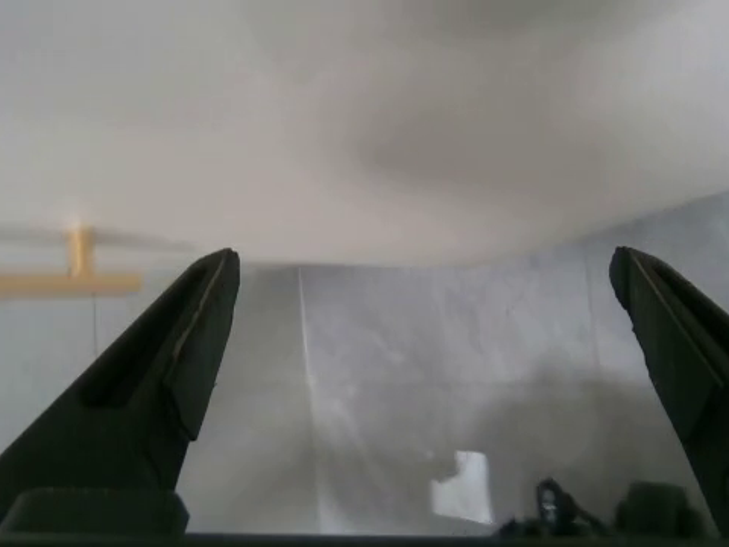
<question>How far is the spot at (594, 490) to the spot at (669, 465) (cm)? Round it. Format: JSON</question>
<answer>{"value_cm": 11}</answer>
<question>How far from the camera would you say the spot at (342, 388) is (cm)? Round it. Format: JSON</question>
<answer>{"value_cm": 99}</answer>
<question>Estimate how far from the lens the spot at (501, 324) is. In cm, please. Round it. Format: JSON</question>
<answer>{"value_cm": 76}</answer>
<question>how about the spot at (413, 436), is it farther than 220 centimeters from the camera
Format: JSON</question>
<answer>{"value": false}</answer>
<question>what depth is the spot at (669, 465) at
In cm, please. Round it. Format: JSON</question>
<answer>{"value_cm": 60}</answer>
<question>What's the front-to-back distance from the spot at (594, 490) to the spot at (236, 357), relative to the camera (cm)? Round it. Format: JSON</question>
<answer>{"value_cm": 22}</answer>
